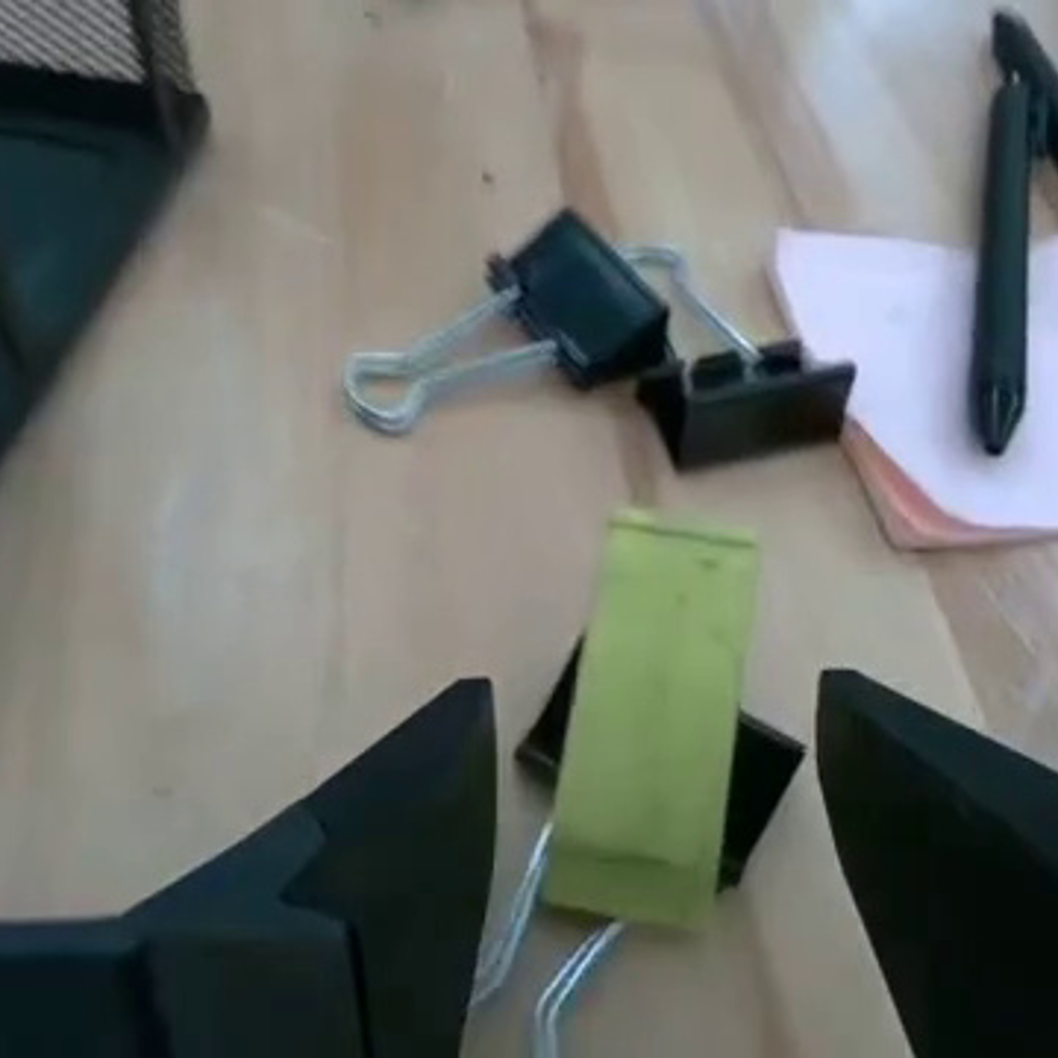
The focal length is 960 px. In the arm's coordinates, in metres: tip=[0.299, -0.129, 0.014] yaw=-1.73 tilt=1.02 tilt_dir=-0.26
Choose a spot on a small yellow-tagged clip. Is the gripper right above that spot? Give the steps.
Small yellow-tagged clip: pixel (648, 721)
Going straight down, the gripper lands at: (646, 709)
Offset right in the picture ≈ 0.000 m
Offset up in the picture ≈ -0.001 m
Picture right, in the arm's axes = (cos(yaw), sin(yaw)) = (cos(-1.73), sin(-1.73)) = (-0.159, -0.987)
Picture up, in the arm's axes = (-sin(yaw), cos(yaw)) = (0.987, -0.159)
Move = offset right × picture right + offset up × picture up = 0.000 × (-0.159, -0.987) + (-0.001) × (0.987, -0.159) = (-0.001, 0.000) m
New position = tip + move = (0.299, -0.129) + (-0.001, 0.000) = (0.298, -0.129) m
Length of the move = √((-0.001)² + 0.000²) = 0.001 m
Lined up (within 0.02 m)? 0.001 < 0.02, so yes
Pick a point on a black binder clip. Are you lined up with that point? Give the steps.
Black binder clip: pixel (568, 295)
Going straight down, the gripper lands at: (646, 709)
Offset right in the picture ≈ -0.007 m
Offset up in the picture ≈ 0.085 m
Picture right, in the arm's axes = (cos(yaw), sin(yaw)) = (cos(-1.73), sin(-1.73)) = (-0.159, -0.987)
Picture up, in the arm's axes = (-sin(yaw), cos(yaw)) = (0.987, -0.159)
Move = offset right × picture right + offset up × picture up = -0.007 × (-0.159, -0.987) + 0.085 × (0.987, -0.159) = (0.085, -0.007) m
New position = tip + move = (0.299, -0.129) + (0.085, -0.007) = (0.384, -0.136) m
Length of the move = √(0.085² + (-0.007)²) = 0.085 m
Lined up (within 0.02 m)? 0.085 ≥ 0.02, so no
